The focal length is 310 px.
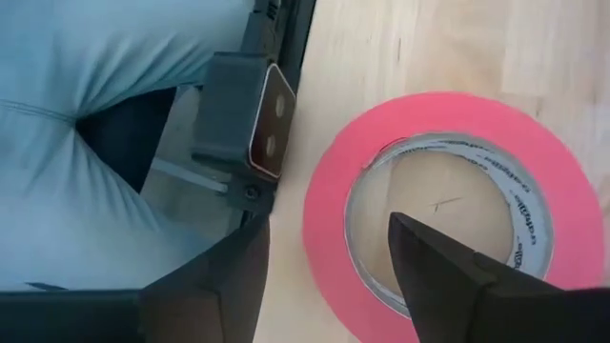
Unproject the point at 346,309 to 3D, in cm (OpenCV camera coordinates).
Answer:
(1.8, 5.4, 12.3)

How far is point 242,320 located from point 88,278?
44.6cm

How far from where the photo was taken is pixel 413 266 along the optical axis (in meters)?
0.09

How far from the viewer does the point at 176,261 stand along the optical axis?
1.499ft

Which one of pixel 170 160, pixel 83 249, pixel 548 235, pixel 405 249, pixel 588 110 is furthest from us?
pixel 170 160

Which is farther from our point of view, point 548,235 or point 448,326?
point 548,235

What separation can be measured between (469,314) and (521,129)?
0.10 m

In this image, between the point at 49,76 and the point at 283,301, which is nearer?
the point at 283,301

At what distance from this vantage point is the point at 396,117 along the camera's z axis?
0.13 metres

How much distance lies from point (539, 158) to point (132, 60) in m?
0.51

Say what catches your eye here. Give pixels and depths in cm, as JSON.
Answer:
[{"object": "red-pink tape roll", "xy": [443, 206], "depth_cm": 14.7}]

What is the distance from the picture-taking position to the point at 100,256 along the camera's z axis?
0.41 m

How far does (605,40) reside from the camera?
5.83 inches

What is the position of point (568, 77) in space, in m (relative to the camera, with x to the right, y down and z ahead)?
(0.129, -0.047, 0.148)

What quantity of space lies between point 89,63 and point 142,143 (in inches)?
5.62

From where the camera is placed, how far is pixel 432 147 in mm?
147

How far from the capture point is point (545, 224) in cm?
12.1

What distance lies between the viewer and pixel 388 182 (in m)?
0.15
